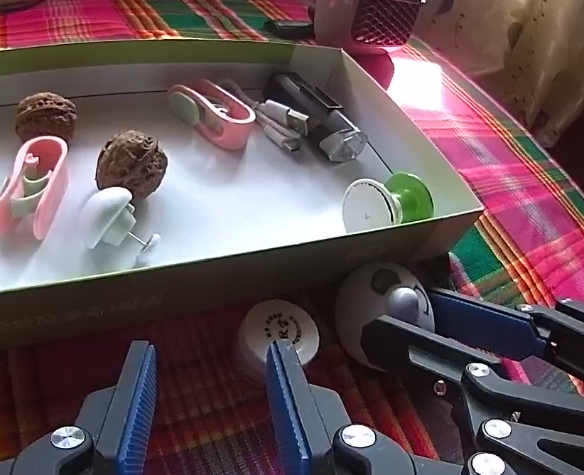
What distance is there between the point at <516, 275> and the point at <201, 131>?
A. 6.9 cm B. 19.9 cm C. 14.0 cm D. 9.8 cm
B.
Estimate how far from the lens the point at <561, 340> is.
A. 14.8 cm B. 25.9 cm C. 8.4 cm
A.
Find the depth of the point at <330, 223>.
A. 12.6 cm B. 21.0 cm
B.
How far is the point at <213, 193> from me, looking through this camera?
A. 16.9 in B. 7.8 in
B.
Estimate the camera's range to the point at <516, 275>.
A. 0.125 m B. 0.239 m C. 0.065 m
B.
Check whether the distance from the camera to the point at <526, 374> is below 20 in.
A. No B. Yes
B.
